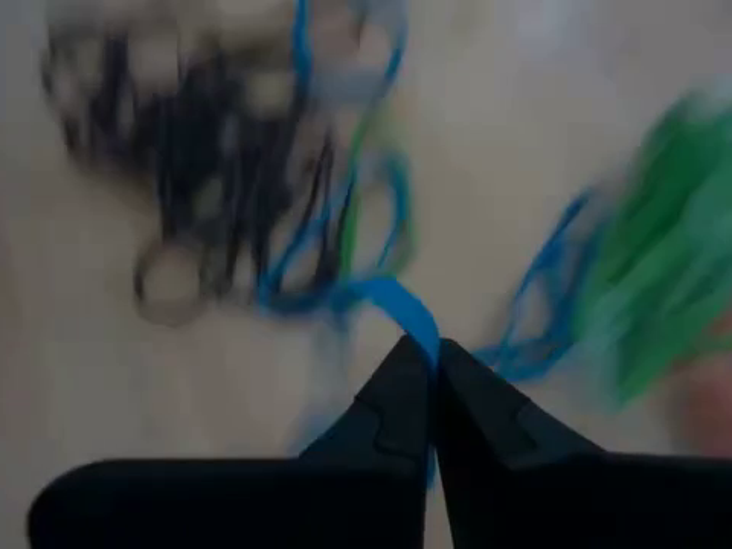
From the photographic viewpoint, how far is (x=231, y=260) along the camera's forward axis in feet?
0.61

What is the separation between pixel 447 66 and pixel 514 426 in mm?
192

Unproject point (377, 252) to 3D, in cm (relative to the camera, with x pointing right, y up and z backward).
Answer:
(0.4, 0.8, -19.1)

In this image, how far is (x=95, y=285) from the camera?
18.3 cm

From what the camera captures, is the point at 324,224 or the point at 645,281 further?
the point at 324,224

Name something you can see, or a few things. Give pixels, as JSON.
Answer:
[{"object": "blue rubber band", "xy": [395, 307]}]

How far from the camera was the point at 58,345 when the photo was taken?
176 mm

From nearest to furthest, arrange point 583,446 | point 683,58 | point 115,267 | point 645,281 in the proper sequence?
point 583,446 → point 645,281 → point 115,267 → point 683,58

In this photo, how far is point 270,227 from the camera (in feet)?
0.62

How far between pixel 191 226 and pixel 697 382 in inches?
7.38

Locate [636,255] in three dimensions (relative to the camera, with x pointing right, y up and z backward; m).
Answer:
(0.088, 0.006, -0.160)

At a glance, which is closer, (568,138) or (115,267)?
(115,267)

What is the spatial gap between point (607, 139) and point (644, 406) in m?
0.11

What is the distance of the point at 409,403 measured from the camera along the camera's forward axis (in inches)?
2.88

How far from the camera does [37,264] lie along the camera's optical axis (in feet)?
0.60

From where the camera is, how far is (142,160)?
195 millimetres

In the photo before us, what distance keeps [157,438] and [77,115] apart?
0.440ft

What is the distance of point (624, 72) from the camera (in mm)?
224
